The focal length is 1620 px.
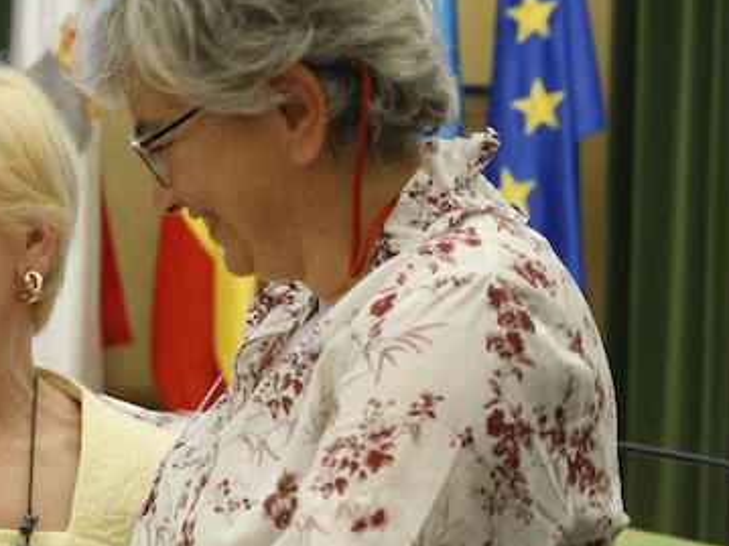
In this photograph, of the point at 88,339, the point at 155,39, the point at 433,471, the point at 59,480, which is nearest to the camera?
the point at 433,471

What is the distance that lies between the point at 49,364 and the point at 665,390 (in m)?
1.56

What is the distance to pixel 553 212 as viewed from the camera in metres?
4.12

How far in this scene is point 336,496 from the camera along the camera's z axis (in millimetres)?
1037

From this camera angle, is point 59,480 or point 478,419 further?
point 59,480

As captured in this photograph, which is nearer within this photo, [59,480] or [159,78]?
[159,78]

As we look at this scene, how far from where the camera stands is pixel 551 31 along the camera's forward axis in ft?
13.9

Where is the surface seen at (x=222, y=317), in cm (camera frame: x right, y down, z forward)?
(-36, 11, 412)

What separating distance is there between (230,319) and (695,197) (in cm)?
119

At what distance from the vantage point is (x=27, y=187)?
6.05ft

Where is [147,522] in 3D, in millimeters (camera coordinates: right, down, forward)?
(-185, 214, 1371)

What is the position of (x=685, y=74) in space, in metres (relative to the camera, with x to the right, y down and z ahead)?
(0.78, -0.49, 4.19)

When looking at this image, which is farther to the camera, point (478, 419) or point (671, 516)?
point (671, 516)

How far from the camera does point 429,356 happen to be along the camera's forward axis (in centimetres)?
108

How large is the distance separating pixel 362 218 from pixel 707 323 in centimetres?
292

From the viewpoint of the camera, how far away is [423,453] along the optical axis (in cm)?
104

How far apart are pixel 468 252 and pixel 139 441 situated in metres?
0.74

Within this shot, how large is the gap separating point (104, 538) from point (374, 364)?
0.70 m

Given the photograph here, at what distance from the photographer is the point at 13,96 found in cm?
187

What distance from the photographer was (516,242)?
3.91 feet

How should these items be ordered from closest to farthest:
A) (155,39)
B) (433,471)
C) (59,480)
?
(433,471), (155,39), (59,480)

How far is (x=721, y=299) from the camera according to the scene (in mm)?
4113

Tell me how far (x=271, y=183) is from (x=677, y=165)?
302 centimetres
